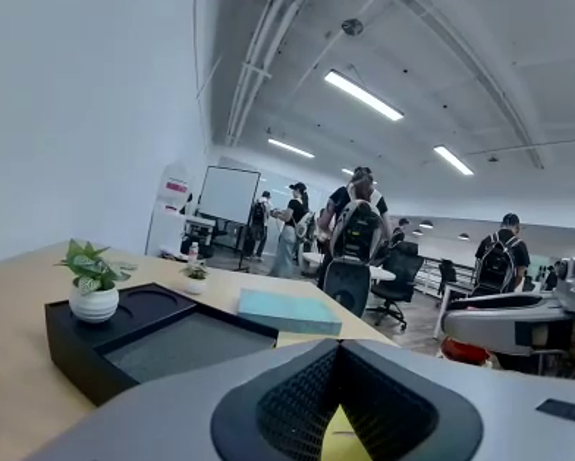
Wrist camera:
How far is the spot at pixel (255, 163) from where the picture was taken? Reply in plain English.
The image puts the spot at pixel (255, 163) at a depth of 18.4 ft.

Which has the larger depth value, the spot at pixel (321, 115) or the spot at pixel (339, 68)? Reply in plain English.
Measured from the camera, the farther of the spot at pixel (321, 115) and the spot at pixel (339, 68) is the spot at pixel (321, 115).

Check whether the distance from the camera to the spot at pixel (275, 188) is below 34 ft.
yep

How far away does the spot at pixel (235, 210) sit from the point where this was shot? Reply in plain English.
The estimated depth of the spot at pixel (235, 210) from the camera is 13.1 ft.

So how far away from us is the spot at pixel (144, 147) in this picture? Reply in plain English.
The camera is separated from the spot at pixel (144, 147) by 4.7 ft.

